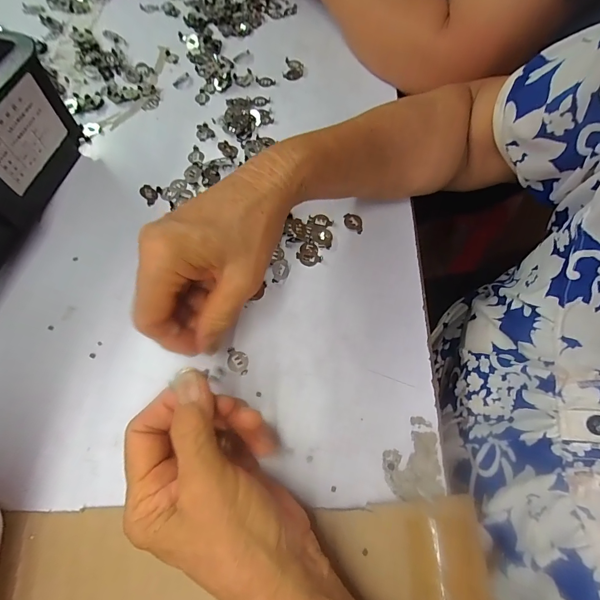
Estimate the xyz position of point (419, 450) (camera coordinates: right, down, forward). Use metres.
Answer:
(0.086, 0.108, 0.259)

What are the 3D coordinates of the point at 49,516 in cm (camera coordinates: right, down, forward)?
(-16.7, 14.4, 24.5)

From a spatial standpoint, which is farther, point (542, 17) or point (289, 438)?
point (542, 17)

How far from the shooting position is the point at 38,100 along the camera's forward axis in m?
0.30

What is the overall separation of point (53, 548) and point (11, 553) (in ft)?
0.09

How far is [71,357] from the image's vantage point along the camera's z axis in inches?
11.32

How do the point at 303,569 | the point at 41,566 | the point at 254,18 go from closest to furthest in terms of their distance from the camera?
the point at 303,569
the point at 41,566
the point at 254,18

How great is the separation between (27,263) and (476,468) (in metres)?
0.41

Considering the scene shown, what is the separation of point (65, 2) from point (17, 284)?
15.83 inches

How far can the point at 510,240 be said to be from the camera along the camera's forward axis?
87.7 cm

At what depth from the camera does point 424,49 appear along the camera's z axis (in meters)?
0.35

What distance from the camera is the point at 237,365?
282mm

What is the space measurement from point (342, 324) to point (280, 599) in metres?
0.18

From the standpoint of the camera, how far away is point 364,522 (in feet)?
0.79

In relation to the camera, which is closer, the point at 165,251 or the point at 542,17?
the point at 165,251

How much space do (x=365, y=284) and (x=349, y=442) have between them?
0.13 meters

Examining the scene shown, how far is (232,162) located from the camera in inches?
14.12

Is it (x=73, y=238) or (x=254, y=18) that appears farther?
(x=254, y=18)

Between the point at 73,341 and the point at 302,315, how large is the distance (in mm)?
185

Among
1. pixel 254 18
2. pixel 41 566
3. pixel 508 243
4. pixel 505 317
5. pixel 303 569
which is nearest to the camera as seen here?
pixel 303 569

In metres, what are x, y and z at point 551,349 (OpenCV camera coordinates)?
(0.173, 0.034, 0.245)

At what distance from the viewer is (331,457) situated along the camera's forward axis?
0.26m

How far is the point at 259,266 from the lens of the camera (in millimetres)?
225
